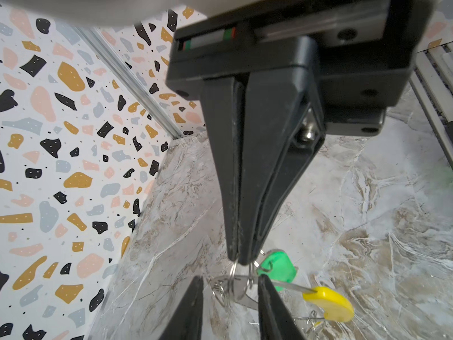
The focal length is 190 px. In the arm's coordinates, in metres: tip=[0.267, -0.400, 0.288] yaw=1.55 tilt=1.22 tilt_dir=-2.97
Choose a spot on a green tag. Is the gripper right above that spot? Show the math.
Green tag: at (279, 266)
Going straight down, the gripper lands at: (308, 330)
Gap right in the image ≈ 0.023 m (as if seen from straight overhead; perspective puts the point's pixel left of the landing spot)
Gap up in the image ≈ 0.013 m
Image right, in the arm's axes = (cos(yaw), sin(yaw)) = (cos(1.55), sin(1.55)) = (0.021, 1.000)
Image up, in the arm's axes = (-sin(yaw), cos(yaw)) = (-1.000, 0.021)
Move = gap right × image right + gap up × image up = 0.023 × (0.021, 1.000) + 0.013 × (-1.000, 0.021) = (-0.013, 0.023) m
New position = tip + move = (0.267, -0.400) + (-0.013, 0.023) = (0.254, -0.377) m
Distance to move = √((-0.013)² + 0.023²) = 0.026 m
Lined up (within 0.02 m)? 0.026 ≥ 0.02, so no
